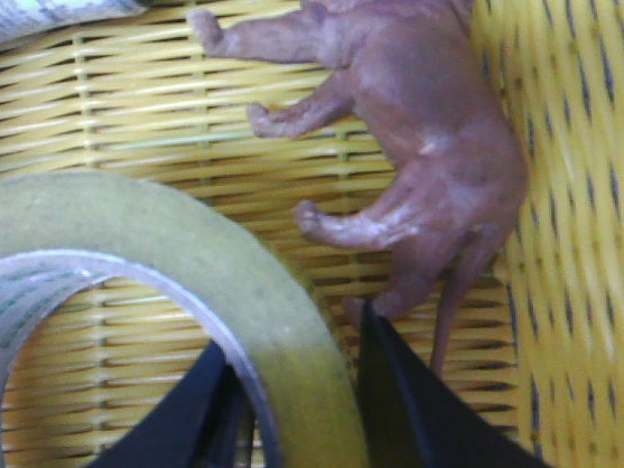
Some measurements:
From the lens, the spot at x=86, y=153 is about 157 mm away.
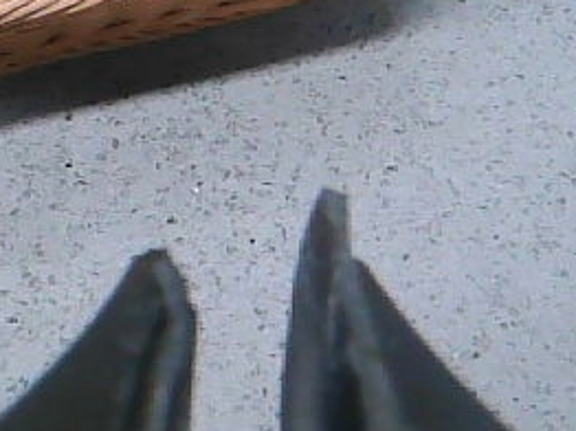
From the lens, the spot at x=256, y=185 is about 343 mm away.
